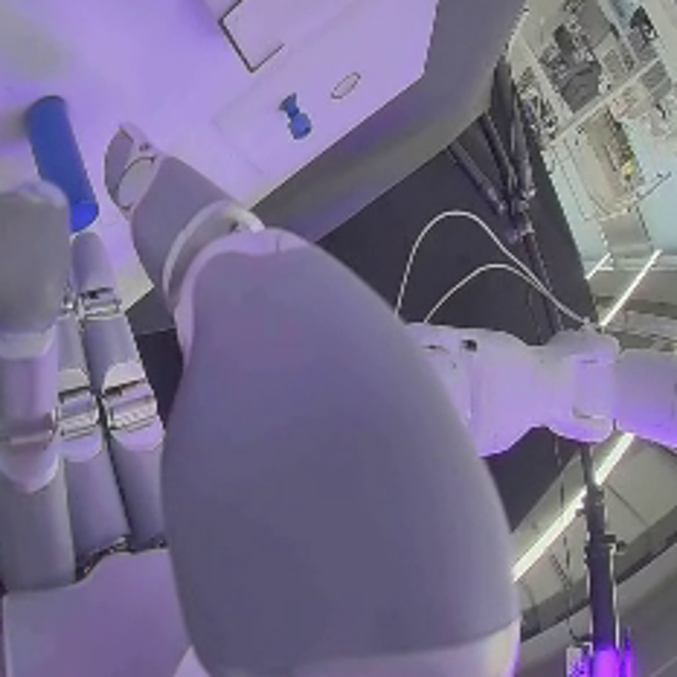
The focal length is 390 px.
[request] How far does the short blue peg at (65, 158) lie from the point of view of this shot?
[reply] The depth is 10 cm.
[request] Find the depth of the spot at pixel (422, 283).
[reply] Estimated at 77 cm.
[request] So is the spot at pixel (382, 178) further from the camera than 100 cm, would you say? Return a boolean.
[reply] false
[request] Is the gap between the camera and the spot at pixel (268, 140) smaller than 50 cm? Return a boolean.
[reply] true
[request] Between the spot at pixel (65, 15) and the spot at pixel (329, 216), how much farther out is the latter?
[reply] Approximately 54 cm.
[request] Find the distance between the spot at pixel (434, 306) and the camera.
[reply] Looks like 78 cm.
[request] How far away does the spot at pixel (338, 196) sit from the point where this was shot?
[reply] It's roughly 55 cm from the lens.
[request] Estimate how far the spot at pixel (422, 283) lies from the short blue peg at (65, 158) in the physical scene.
[reply] I'd say 72 cm.
